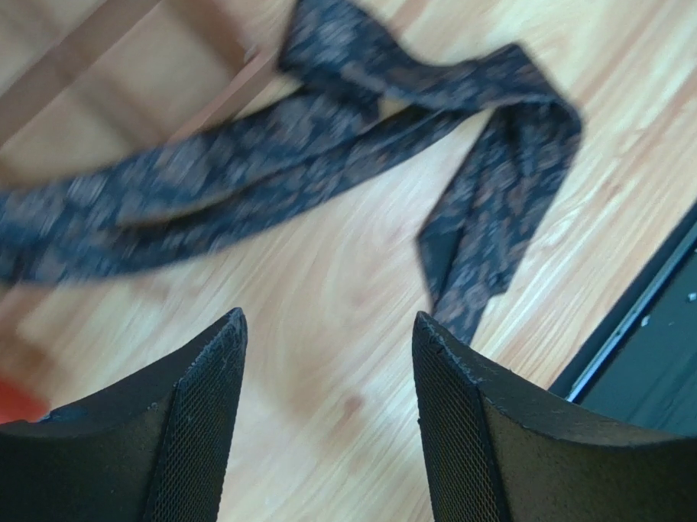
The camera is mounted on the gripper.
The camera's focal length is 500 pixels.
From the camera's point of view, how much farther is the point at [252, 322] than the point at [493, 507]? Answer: 27.6 centimetres
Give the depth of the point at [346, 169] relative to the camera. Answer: 35.6 centimetres
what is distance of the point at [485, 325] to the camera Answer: 38.1 centimetres
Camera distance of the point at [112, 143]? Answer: 32.8 centimetres
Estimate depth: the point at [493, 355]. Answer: 38.3 centimetres
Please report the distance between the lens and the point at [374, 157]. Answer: 35.9 centimetres
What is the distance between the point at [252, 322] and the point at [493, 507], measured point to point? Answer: 29.1 centimetres
